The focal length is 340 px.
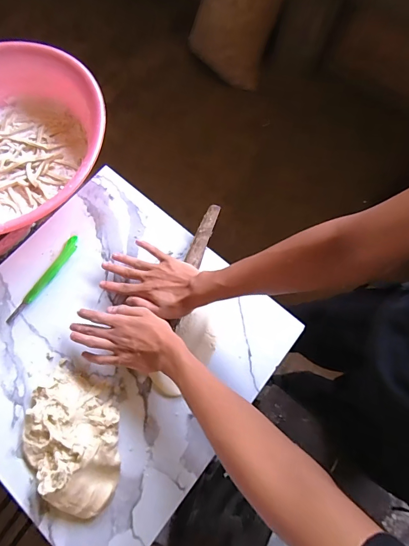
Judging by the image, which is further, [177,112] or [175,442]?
[177,112]

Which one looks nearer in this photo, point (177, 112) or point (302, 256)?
point (302, 256)

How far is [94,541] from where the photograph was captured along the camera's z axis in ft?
1.793

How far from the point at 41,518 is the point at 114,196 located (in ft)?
1.745

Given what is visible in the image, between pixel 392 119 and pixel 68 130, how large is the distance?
1595mm

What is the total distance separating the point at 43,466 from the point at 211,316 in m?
0.340

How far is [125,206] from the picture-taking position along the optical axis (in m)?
0.659

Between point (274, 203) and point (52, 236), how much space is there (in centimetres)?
160.5

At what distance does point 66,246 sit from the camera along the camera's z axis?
24.91 inches

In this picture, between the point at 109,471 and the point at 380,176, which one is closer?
the point at 109,471

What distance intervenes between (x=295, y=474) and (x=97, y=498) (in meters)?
0.354

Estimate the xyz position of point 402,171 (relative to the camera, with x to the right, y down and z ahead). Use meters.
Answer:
(1.022, -0.545, 1.781)

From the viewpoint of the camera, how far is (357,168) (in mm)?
1848

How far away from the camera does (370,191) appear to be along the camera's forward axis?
6.213 ft

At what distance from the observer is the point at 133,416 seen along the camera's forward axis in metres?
0.580

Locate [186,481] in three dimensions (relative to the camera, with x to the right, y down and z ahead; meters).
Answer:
(-0.031, 0.310, 0.569)

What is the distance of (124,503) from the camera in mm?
558

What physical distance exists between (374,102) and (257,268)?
1.622 m

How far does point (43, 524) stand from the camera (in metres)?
0.543

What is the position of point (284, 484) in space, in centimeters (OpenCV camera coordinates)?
(6.6, 17.3, 32.3)

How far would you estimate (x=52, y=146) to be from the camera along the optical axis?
0.681m

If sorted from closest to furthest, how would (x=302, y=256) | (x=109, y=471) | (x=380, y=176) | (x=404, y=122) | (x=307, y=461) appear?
(x=307, y=461) → (x=302, y=256) → (x=109, y=471) → (x=404, y=122) → (x=380, y=176)

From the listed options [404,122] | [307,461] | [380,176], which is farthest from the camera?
[380,176]
